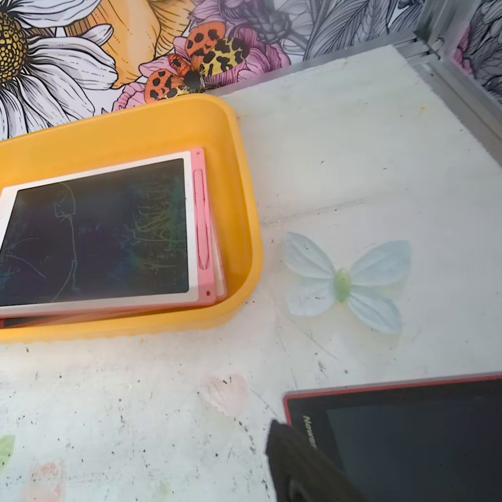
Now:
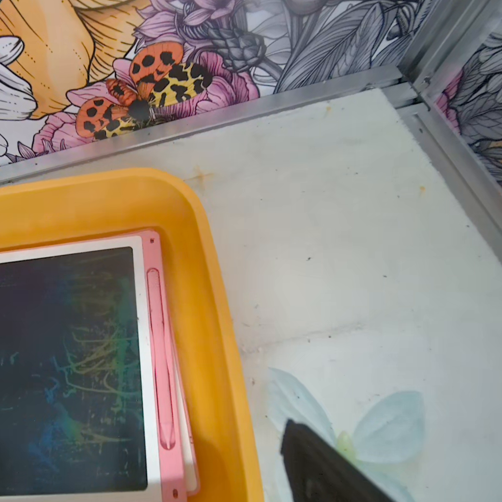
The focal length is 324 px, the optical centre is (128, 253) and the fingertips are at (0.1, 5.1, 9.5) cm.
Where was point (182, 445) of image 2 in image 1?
[214, 268]
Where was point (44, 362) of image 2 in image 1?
[119, 227]
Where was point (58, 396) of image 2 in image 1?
[128, 245]
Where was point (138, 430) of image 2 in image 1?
[183, 260]
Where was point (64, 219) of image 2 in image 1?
[135, 144]
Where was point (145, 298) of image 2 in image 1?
[191, 186]
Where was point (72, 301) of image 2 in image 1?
[140, 192]
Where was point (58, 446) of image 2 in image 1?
[127, 272]
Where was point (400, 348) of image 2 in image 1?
[394, 214]
